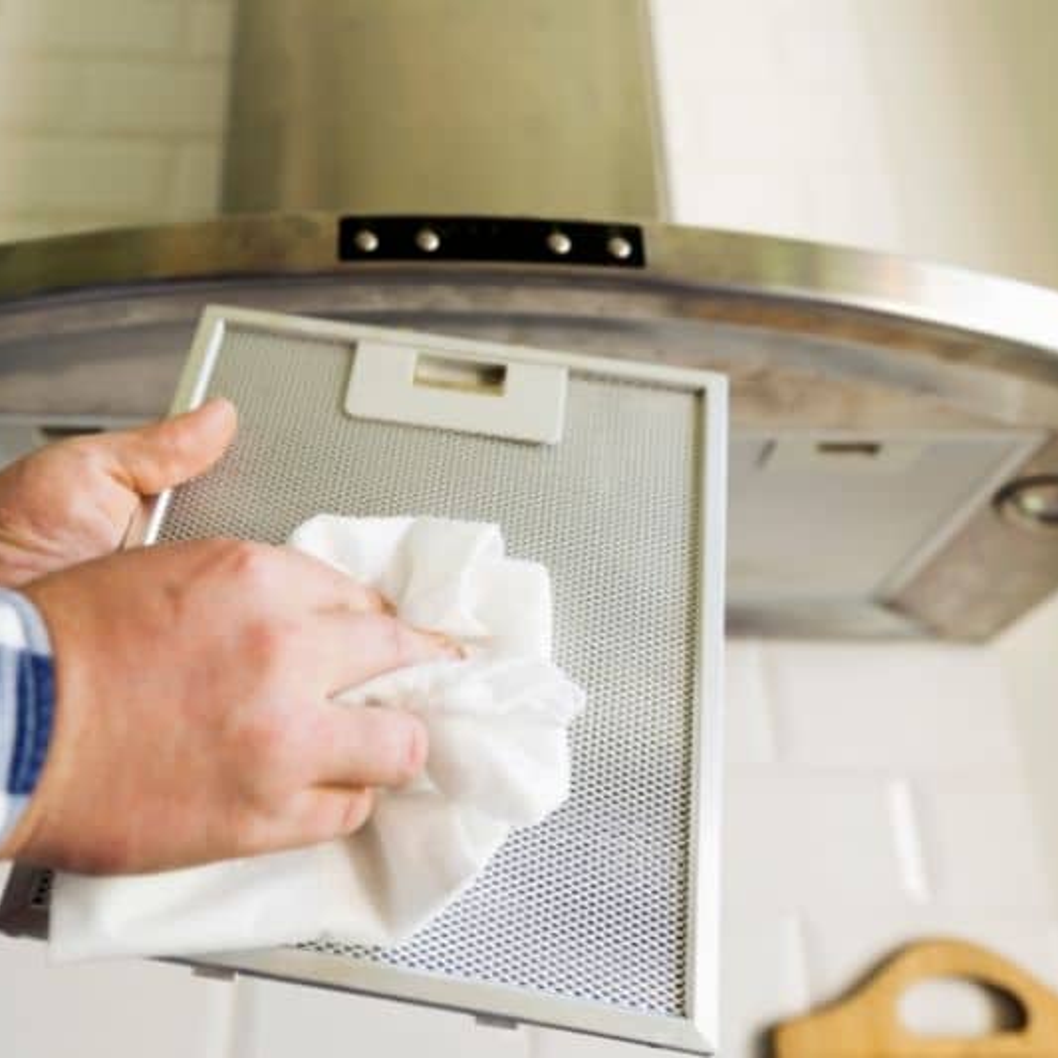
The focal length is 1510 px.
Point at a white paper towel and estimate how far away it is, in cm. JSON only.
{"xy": [407, 824], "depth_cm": 52.9}
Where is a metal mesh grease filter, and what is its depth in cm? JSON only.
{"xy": [608, 642], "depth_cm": 60.0}
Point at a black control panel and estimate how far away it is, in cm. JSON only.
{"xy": [491, 239], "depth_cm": 71.6}
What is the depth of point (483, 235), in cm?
71.7
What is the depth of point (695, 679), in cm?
59.3
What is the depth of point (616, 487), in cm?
64.4
